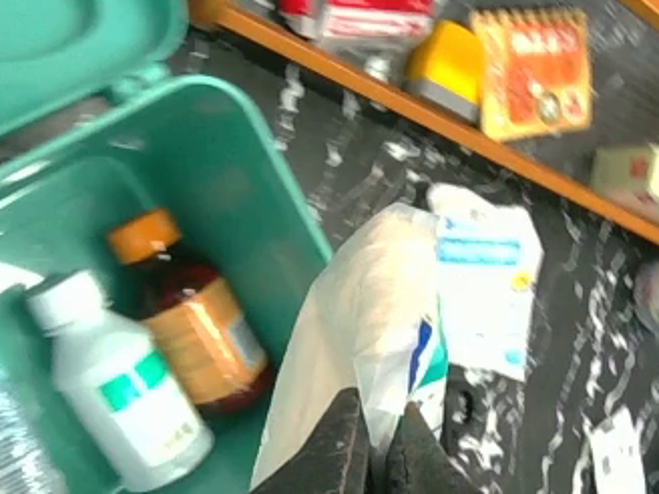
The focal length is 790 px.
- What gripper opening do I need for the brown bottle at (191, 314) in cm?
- about 4.0 centimeters
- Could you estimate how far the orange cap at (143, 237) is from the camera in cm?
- about 35.1 centimeters
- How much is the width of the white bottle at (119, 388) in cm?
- about 4.2 centimeters
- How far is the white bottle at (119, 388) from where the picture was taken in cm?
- about 33.4 centimeters
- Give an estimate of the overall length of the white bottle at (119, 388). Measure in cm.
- about 9.9 centimeters
